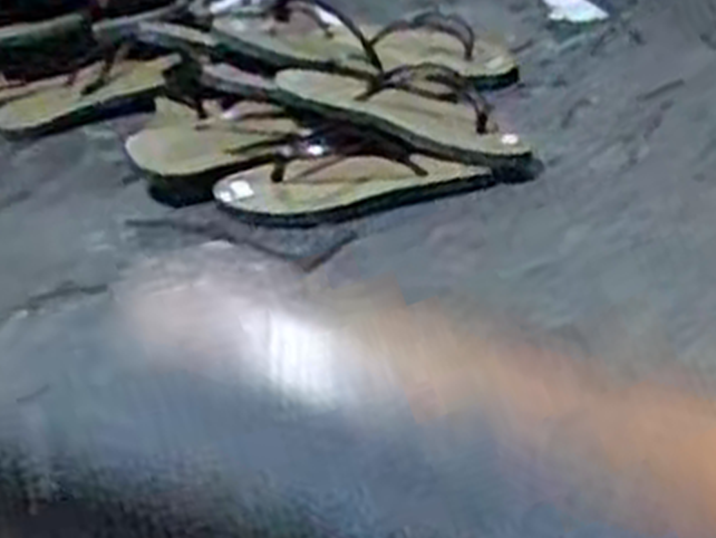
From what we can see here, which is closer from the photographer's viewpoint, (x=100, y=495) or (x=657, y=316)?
(x=100, y=495)

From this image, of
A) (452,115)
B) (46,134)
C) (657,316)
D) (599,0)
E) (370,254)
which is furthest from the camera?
(599,0)

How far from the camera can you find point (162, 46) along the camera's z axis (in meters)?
1.414

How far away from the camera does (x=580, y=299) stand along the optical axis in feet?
3.361

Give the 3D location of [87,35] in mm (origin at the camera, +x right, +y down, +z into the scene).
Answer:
(-266, -231, 1425)

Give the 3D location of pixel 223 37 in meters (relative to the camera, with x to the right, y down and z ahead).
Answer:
(-0.128, -0.223, 1.376)

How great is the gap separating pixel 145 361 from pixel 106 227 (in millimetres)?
202

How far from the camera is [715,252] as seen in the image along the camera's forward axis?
1.062m

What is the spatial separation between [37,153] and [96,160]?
6.8 cm

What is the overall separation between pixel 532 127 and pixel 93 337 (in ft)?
1.469

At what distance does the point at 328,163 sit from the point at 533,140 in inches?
7.32

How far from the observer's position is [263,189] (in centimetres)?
120.5

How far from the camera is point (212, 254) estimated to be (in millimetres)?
1134

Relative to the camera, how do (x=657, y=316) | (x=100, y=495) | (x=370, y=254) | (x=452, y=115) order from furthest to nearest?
(x=452, y=115) > (x=370, y=254) > (x=657, y=316) > (x=100, y=495)

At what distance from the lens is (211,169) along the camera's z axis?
1.219 meters

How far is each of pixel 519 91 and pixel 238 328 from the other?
0.462 m

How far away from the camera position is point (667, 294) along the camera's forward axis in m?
1.029

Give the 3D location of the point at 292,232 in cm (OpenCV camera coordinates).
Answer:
(-5.3, -3.0, 116.3)

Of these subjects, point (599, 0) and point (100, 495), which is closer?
point (100, 495)

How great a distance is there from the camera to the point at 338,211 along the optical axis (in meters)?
1.176

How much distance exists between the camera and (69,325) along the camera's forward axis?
1070 millimetres

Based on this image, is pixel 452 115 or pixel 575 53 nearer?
pixel 452 115

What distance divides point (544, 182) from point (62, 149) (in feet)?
1.529
